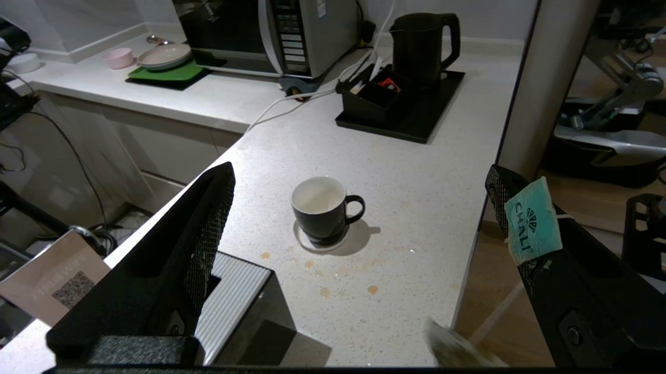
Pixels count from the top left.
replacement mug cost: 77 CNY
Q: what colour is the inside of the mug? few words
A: white or off-white
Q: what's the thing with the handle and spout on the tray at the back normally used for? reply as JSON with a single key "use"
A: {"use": "boiling water"}
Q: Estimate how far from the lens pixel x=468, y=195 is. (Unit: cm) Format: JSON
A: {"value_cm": 64.4}
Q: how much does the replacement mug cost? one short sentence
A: The replacement mug costs 77 CNY.
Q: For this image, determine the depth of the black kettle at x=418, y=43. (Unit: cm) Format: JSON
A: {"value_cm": 81.1}
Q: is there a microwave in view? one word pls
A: Yes
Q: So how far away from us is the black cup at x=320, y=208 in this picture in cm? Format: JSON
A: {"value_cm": 55.4}
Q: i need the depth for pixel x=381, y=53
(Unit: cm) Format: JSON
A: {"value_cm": 111.8}
